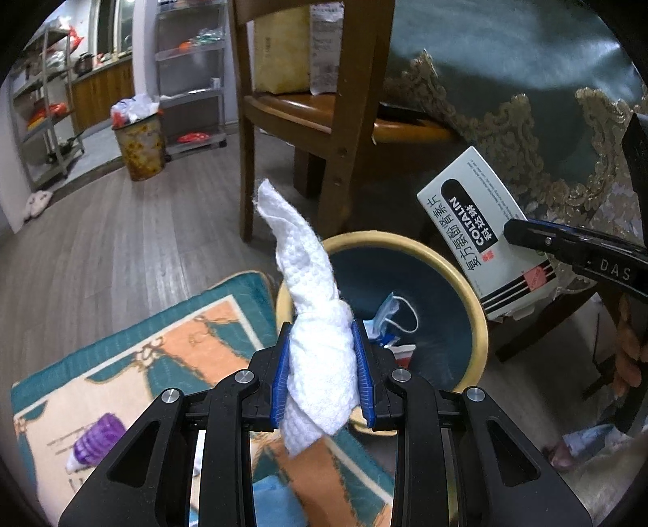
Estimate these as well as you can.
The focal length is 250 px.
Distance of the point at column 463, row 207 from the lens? 6.7 in.
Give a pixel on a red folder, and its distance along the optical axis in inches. I can't answer that: there isn't a red folder in the photo.
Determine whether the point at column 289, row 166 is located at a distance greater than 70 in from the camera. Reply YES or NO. NO.
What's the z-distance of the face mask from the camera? 16.4 in.
